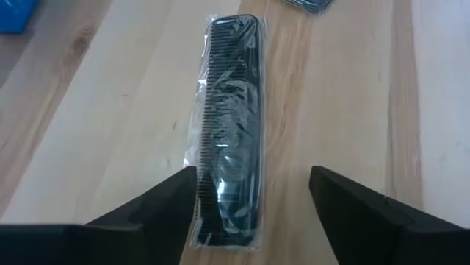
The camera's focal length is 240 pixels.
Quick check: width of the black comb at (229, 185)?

2.7 centimetres.

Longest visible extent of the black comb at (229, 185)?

12.0 centimetres.

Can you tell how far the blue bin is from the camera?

14.8 centimetres.

